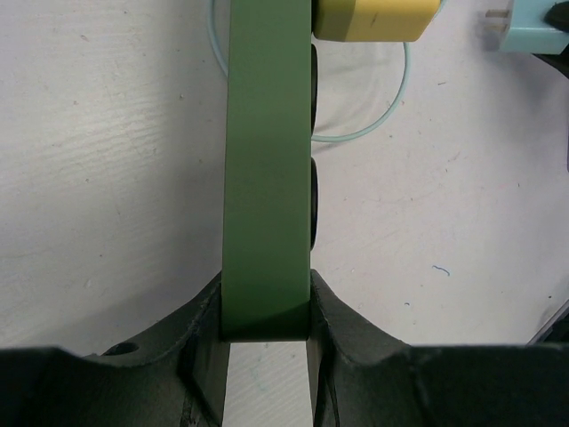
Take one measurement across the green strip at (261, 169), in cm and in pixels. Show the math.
Actual size ≈ 2.7 cm
Opposite edges: (226, 169), (310, 170)
Apparent size = √((310 − 226)² + (170 − 169)²) = 84 px
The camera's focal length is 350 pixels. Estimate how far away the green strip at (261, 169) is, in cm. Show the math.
Depth = focal length × actual size ÷ apparent size = 350 × 2.7 ÷ 84 = 11.3 cm
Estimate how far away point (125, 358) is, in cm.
6.2
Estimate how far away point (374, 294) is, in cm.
23.5
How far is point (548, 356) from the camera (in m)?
0.034
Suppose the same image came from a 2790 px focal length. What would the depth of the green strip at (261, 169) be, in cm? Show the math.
Depth = focal length × actual size ÷ apparent size = 2790 × 2.7 ÷ 84 = 89.7 cm
